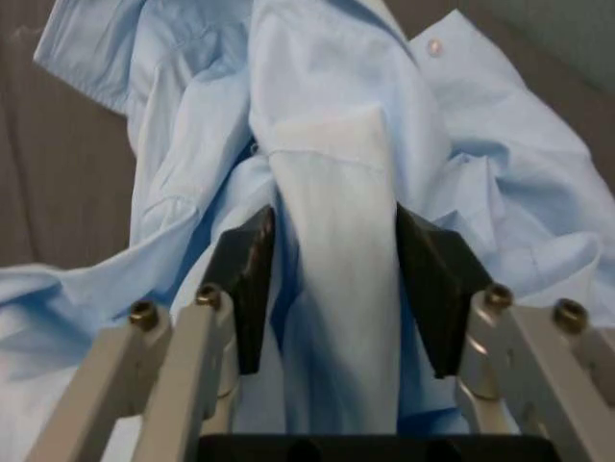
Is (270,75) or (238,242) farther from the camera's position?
(270,75)

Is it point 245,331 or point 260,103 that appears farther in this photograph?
point 260,103

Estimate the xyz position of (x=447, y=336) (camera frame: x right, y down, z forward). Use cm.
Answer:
(4.5, 2.4, 9.7)

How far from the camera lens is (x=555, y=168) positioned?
0.570ft

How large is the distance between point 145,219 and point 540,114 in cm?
23.9

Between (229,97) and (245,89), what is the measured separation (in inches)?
0.42

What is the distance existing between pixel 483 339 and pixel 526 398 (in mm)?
17

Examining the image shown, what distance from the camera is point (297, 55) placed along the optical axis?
17.0cm

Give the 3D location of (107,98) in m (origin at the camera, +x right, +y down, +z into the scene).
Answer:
(-0.139, -0.070, 0.217)

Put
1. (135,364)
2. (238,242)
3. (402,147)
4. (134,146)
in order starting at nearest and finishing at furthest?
(135,364)
(238,242)
(402,147)
(134,146)

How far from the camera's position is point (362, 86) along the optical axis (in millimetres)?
166

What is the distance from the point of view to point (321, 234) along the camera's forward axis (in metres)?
0.130

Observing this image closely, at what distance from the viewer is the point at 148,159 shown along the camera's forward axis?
19.2 centimetres

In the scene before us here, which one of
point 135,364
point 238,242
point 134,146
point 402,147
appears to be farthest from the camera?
point 134,146

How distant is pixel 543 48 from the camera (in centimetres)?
33.1

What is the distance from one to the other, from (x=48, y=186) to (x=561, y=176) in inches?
12.74

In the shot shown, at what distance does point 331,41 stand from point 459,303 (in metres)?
0.126

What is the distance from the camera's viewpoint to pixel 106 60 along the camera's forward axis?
20.8cm

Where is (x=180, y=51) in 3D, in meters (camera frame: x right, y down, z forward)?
(-0.084, -0.091, 0.209)

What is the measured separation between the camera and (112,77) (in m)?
0.213

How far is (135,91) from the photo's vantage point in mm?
214

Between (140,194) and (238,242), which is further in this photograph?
(140,194)

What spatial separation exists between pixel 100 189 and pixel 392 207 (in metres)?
0.199
